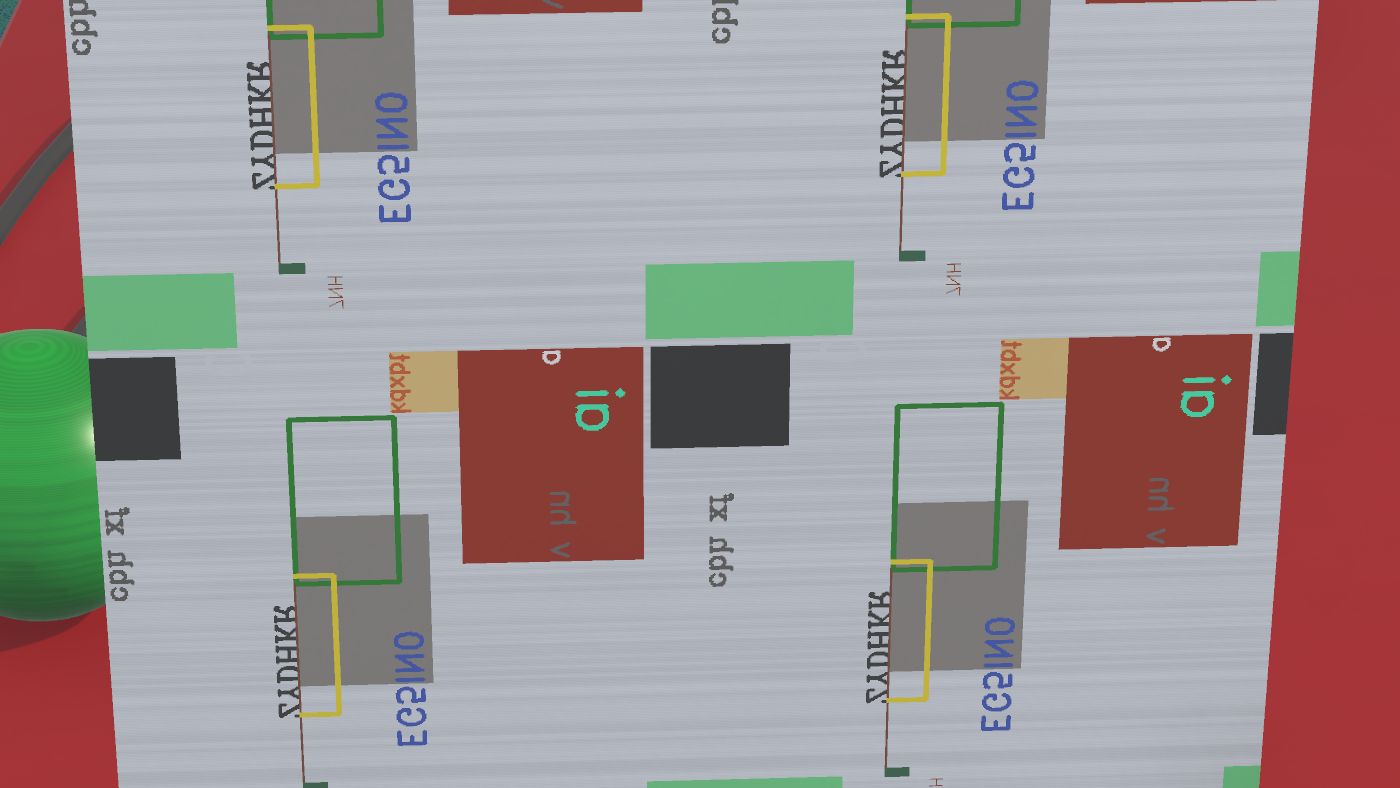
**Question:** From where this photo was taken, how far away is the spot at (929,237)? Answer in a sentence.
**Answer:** Relative to the camera, the spot at (929,237) sits at a depth of 74.1 cm.

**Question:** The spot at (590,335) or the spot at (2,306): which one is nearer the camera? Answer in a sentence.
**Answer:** When the spot at (590,335) and the spot at (2,306) are compared by distance to the camera, the closer is the spot at (590,335).

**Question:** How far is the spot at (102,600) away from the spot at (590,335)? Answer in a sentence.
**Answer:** In the real scene, the spot at (102,600) and the spot at (590,335) are separated by 30.4 cm, point to point.

